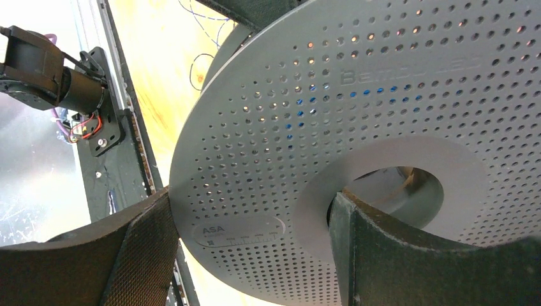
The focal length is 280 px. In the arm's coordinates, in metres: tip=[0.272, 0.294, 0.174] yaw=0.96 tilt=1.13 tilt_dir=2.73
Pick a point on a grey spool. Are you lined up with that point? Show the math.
Grey spool: at (372, 85)
Where the gripper would land, going straight down: (257, 187)
Offset right in the image ≈ 0.062 m
Offset up in the image ≈ 0.028 m
Image right, in the arm's axes = (cos(yaw), sin(yaw)) = (cos(0.96), sin(0.96)) = (0.574, 0.819)
Image up, in the arm's axes = (-sin(yaw), cos(yaw)) = (-0.819, 0.574)
Move = offset right * image right + offset up * image up = 0.062 * (0.574, 0.819) + 0.028 * (-0.819, 0.574) = (0.013, 0.067) m
Goal = tip + move = (0.272, 0.294) + (0.013, 0.067) = (0.285, 0.361) m
Length of the move = sqrt(0.013^2 + 0.067^2) = 0.068 m
Lined up (within 0.02 m)? 0.068 >= 0.02, so no
